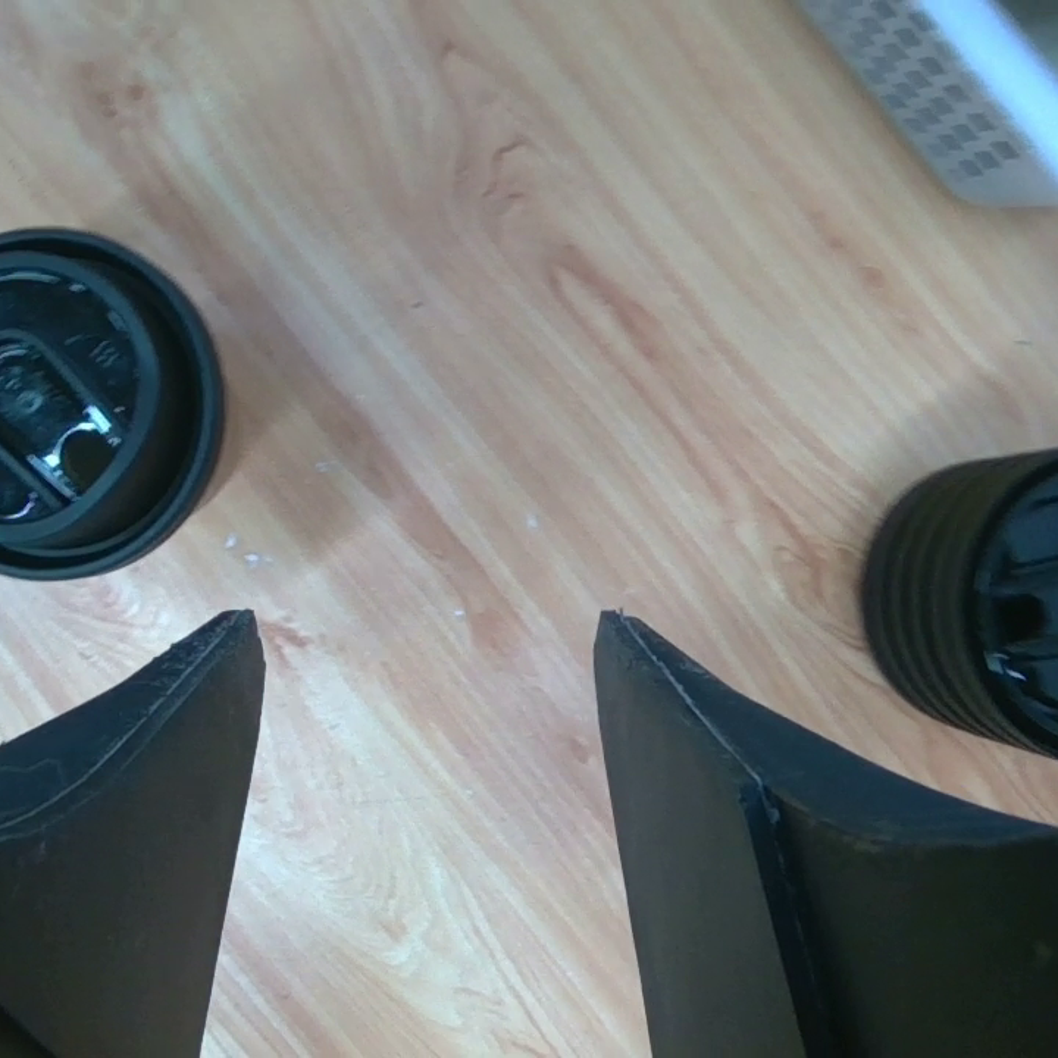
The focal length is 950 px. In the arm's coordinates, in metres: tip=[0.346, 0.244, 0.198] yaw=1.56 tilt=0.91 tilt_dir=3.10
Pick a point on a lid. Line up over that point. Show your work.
Lid: pixel (46, 401)
Going straight down, the gripper lands at: (415, 589)
Error right in the picture: about -0.090 m
Error up in the picture: about 0.050 m
Picture right, in the arm's axes = (cos(yaw), sin(yaw)) = (cos(1.56), sin(1.56)) = (0.011, 1.000)
Picture up, in the arm's axes = (-sin(yaw), cos(yaw)) = (-1.000, 0.011)
Move = error right * picture right + error up * picture up = -0.090 * (0.011, 1.000) + 0.050 * (-1.000, 0.011) = (-0.051, -0.089) m
Target = tip + move = (0.346, 0.244) + (-0.051, -0.089) = (0.295, 0.155) m
Length of the move = sqrt((-0.051)^2 + (-0.089)^2) = 0.103 m
Lined up before moving (within 0.02 m)? 0.103 >= 0.02, so no
